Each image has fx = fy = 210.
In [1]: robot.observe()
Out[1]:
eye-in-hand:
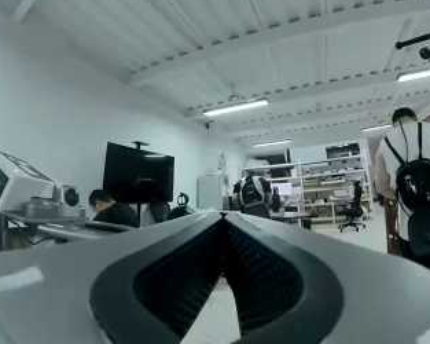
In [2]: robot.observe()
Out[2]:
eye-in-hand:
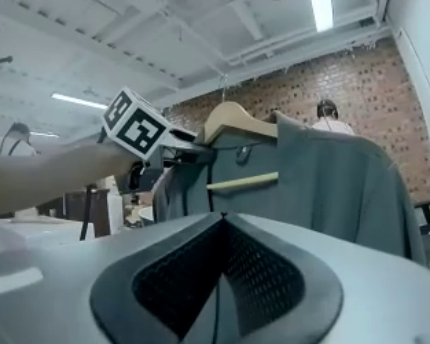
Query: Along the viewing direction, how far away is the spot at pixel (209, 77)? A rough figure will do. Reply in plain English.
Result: Estimated at 3.2 m.
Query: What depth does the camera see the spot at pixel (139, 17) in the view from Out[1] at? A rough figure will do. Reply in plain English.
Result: Close to 1.7 m.
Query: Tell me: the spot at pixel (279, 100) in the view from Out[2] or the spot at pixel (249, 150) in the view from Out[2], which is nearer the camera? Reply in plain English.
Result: That's the spot at pixel (249, 150) in the view from Out[2].
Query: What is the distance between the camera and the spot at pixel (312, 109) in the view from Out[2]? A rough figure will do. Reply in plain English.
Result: Around 2.4 m.
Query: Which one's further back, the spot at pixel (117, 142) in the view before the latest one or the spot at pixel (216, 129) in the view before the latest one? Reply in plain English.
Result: The spot at pixel (216, 129) in the view before the latest one is deeper.
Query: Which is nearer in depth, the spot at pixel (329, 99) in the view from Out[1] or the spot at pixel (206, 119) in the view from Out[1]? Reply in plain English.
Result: The spot at pixel (329, 99) in the view from Out[1], it seems.
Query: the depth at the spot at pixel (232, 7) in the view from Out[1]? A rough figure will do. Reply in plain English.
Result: Roughly 1.6 m from the viewpoint.
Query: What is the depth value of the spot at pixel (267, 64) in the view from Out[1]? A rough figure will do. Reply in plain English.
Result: Looks like 2.7 m.
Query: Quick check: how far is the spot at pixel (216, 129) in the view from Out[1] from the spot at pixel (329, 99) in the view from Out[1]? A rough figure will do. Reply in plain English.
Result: Estimated: 2.5 m.
